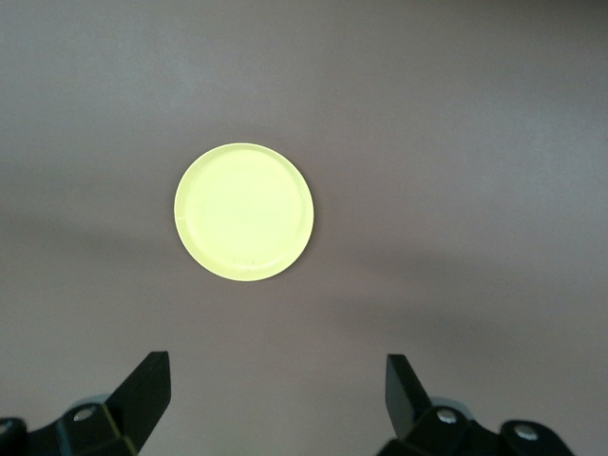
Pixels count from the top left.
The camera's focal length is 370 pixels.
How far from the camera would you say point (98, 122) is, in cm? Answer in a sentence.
Point (98, 122) is at a depth of 48.4 cm.
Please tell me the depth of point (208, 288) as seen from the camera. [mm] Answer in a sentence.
Point (208, 288) lies at roughly 526 mm from the camera.
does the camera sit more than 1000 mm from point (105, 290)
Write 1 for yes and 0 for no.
0
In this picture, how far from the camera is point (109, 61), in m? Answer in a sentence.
Point (109, 61) has a depth from the camera of 0.469 m.
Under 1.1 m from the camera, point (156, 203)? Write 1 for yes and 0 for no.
1
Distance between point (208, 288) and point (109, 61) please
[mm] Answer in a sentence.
The vector from point (208, 288) to point (109, 61) has a length of 327 mm.
